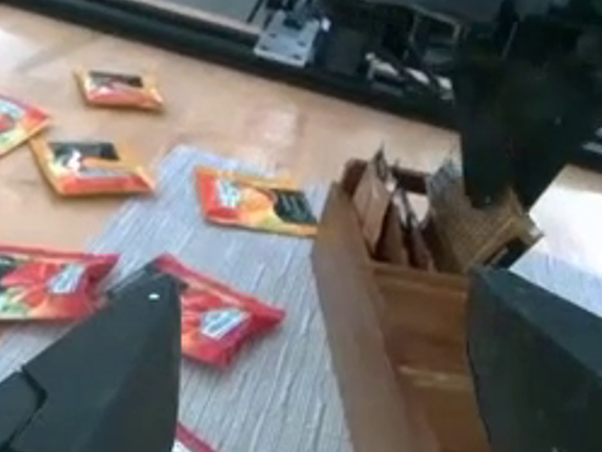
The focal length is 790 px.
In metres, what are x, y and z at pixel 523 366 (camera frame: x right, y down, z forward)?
(0.024, 0.015, 0.090)

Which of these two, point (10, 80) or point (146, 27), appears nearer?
point (10, 80)

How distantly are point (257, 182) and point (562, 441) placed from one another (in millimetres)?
443

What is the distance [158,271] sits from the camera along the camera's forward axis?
39.8cm

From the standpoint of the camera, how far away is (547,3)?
32.5 cm

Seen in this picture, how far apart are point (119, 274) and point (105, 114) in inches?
7.89

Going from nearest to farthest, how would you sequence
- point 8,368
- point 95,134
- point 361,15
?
point 8,368 < point 95,134 < point 361,15

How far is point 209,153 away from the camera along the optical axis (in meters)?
0.542

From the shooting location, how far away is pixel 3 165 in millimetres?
453

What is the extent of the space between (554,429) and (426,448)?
0.196 m

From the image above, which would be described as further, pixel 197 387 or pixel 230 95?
pixel 230 95

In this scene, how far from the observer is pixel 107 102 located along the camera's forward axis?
564 mm

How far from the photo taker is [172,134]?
1.825 feet

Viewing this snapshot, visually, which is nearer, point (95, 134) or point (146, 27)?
point (95, 134)

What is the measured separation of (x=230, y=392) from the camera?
0.341 meters

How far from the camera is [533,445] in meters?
0.090

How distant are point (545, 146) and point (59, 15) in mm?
514

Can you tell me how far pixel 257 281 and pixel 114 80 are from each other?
0.263m

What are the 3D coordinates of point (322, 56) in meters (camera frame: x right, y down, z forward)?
(0.020, -0.163, 0.743)

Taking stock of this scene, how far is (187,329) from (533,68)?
0.628 ft

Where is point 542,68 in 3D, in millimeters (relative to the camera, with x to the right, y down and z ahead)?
(104, -69, 343)

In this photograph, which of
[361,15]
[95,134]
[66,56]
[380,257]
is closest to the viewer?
[380,257]

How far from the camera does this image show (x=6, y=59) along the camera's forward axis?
597 millimetres
